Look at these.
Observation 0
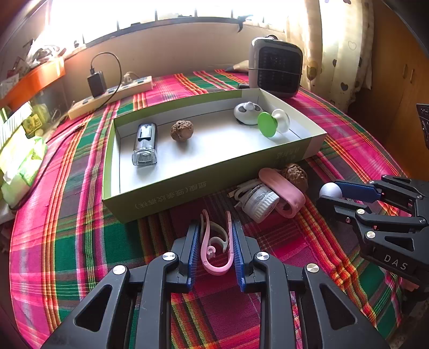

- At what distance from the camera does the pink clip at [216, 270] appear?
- 9.6 centimetres.
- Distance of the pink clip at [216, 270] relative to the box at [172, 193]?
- 6.4 centimetres.
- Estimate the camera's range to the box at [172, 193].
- 12.3 centimetres.
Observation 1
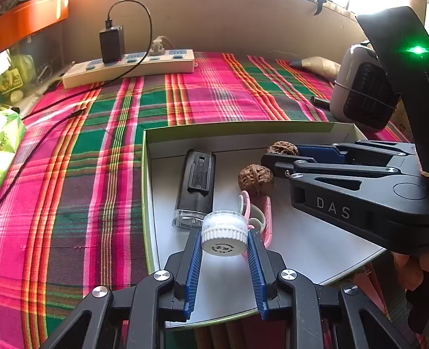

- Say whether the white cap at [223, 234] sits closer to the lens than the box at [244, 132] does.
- Yes.
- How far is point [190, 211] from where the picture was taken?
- 13.2 centimetres.
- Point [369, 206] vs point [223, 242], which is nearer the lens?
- Point [369, 206].
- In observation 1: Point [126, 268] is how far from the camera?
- 12.2 centimetres.
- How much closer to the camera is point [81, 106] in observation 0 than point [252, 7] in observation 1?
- 10.7 centimetres.
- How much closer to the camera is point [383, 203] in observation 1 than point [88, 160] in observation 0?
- 12.6 centimetres.
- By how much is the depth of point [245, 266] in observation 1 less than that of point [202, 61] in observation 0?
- 36.2 centimetres.
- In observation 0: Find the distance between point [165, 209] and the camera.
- 13.4 centimetres.
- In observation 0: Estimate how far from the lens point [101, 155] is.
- 18.8 centimetres.
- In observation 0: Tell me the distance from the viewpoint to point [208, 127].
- 21.6 centimetres.
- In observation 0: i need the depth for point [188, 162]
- 17.3 centimetres.
